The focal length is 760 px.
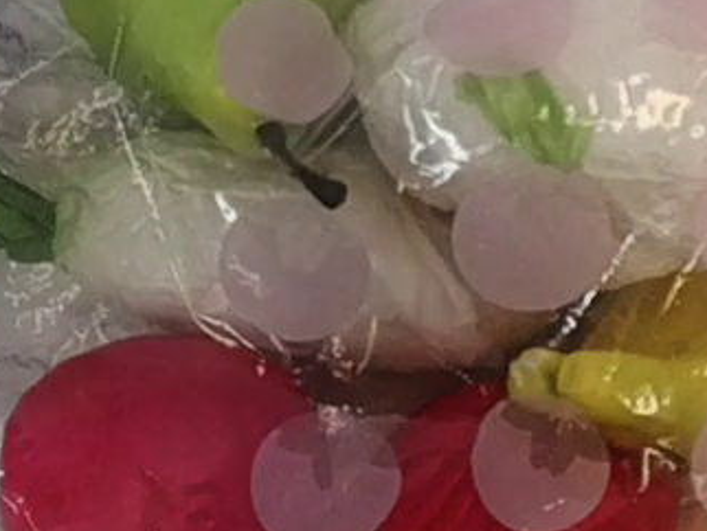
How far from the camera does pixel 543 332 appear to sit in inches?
5.44

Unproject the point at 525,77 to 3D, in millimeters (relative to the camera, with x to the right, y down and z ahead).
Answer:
(29, -31, 122)

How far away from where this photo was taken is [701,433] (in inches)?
4.85

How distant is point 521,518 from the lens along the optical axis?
5.17 inches

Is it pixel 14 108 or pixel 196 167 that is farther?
pixel 14 108

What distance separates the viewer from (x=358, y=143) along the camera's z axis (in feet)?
0.452

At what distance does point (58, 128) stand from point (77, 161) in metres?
0.012

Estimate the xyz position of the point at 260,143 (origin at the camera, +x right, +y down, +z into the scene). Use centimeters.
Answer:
(-1.7, -2.2, 13.7)

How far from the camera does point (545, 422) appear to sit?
133 millimetres

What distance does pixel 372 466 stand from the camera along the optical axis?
131 mm

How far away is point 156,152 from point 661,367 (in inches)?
4.15

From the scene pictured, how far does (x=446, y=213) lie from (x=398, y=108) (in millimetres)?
21

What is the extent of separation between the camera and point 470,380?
0.474 feet

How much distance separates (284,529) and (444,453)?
32 mm

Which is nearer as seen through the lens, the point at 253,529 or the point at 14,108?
the point at 253,529

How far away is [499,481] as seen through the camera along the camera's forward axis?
5.21 inches

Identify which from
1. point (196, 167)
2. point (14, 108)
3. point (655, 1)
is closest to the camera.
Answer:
point (655, 1)

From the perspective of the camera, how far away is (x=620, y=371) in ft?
0.421

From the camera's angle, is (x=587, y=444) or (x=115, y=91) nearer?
(x=587, y=444)

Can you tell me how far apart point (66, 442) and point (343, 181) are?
71 mm

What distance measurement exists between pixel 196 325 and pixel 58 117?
3.92 inches

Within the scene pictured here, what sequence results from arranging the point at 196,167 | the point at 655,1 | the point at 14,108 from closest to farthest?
1. the point at 655,1
2. the point at 196,167
3. the point at 14,108

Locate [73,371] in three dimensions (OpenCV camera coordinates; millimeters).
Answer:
(-54, 21, 140)
